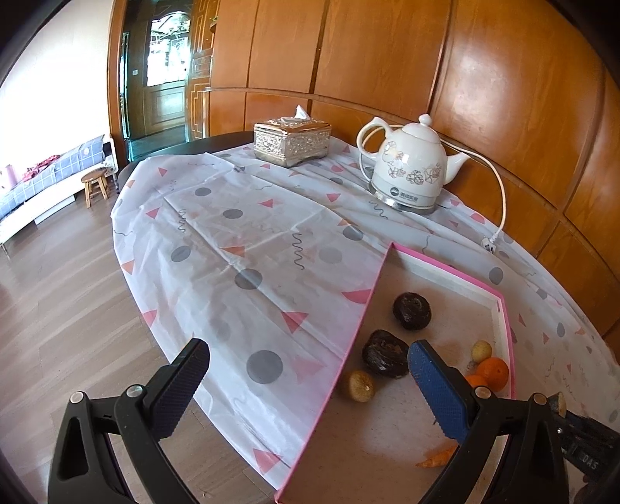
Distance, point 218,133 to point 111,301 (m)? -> 0.964
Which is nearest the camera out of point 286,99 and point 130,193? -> point 130,193
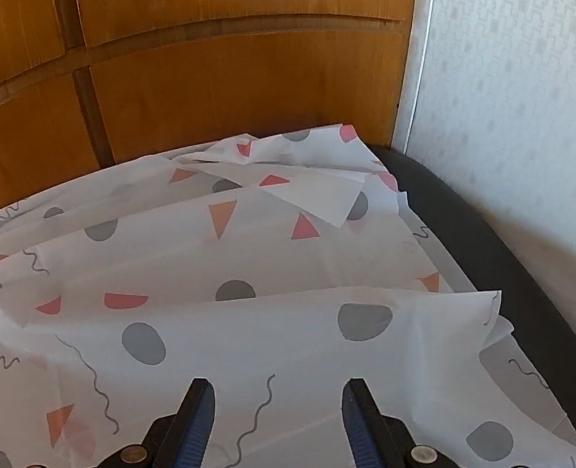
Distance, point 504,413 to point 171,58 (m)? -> 0.403
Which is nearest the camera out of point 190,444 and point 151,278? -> point 190,444
